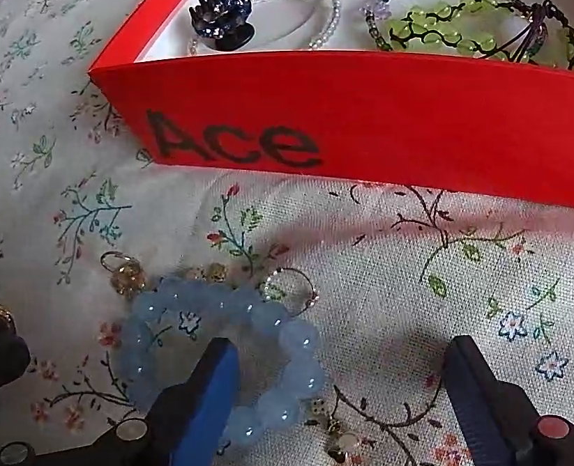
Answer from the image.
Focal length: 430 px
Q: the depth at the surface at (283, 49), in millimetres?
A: 144 millimetres
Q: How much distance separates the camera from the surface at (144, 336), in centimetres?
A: 15 centimetres
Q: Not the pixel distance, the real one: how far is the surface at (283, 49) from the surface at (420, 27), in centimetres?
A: 5 centimetres
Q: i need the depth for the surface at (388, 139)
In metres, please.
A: 0.12 metres
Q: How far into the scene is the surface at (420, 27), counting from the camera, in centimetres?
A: 12 centimetres
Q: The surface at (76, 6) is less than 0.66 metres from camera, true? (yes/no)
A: yes
